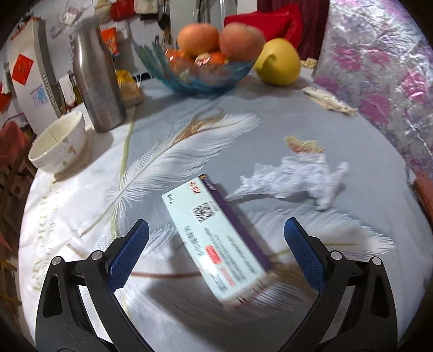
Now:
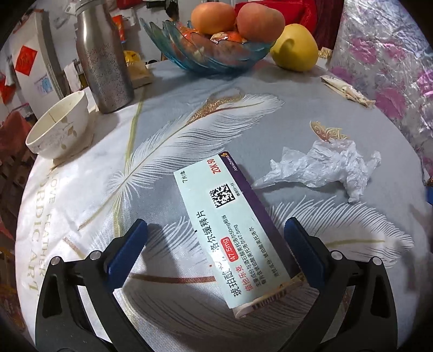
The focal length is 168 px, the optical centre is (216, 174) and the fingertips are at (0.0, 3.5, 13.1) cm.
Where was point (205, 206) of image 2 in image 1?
[190, 222]
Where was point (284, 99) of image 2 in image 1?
[262, 116]
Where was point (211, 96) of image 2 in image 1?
[194, 117]
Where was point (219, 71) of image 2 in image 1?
[204, 91]
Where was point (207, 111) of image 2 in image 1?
[190, 132]
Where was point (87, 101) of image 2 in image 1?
[84, 121]
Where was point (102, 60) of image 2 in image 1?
[97, 84]
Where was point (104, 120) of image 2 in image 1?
[100, 138]
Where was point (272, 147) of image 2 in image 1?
[247, 162]
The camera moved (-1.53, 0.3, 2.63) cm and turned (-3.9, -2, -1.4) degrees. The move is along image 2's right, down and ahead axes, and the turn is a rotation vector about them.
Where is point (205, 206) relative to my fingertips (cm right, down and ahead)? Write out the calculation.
Match in image 1: (190, 222)
Lens distortion: too large to triangulate
Depth ~ 10.6 cm
Right of the camera = (x - centre x) * depth / focal length = (205 - 216) * 10.6 / 168 = -0.7 cm
Down from the camera = (y - centre y) * depth / focal length = (206 - 174) * 10.6 / 168 = 2.0 cm
From the fingertips = (right, down, depth) - fingertips = (-0.7, 2.0, 10.6) - (0.0, 3.5, 13.1) = (-0.7, -1.5, -2.5) cm
Would closing now pinch that exact spot? no
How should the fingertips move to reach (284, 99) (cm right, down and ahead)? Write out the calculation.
Match in image 1: (262, 116)
Lens distortion: too large to triangulate
Depth ~ 22.5 cm
Right of the camera ~ 10.4 cm
Down from the camera ~ -11.5 cm
From the fingertips = (right, down, depth) - fingertips = (10.4, -11.5, 22.5) - (0.0, 3.5, 13.1) = (10.4, -15.0, 9.4) cm
Would closing now pinch that exact spot? no
